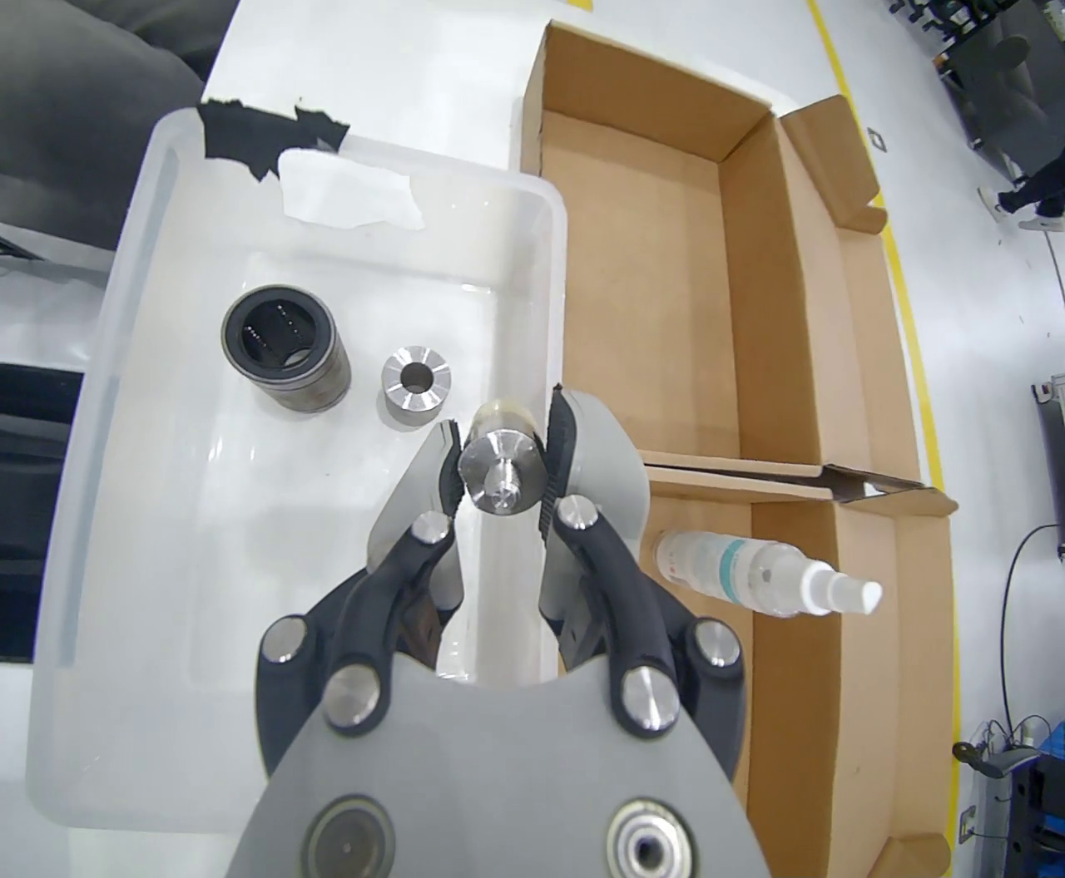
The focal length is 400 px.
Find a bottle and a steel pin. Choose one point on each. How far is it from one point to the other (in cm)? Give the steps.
Bottle: pixel (749, 569), depth ≈ 21.5 cm
Steel pin: pixel (498, 482), depth ≈ 10.6 cm
Offset in the image plane ≈ 14.8 cm
Depth offset = 21.5 − 10.6 = 10.9 cm
Straight-line distance = √(offset in the image plane² + depth offset²) = √(14.8² + 10.9²) = 18.4 cm
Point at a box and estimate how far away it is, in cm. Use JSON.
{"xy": [832, 707], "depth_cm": 24.6}
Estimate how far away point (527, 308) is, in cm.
24.5
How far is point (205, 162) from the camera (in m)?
0.189
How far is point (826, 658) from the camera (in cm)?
25.6
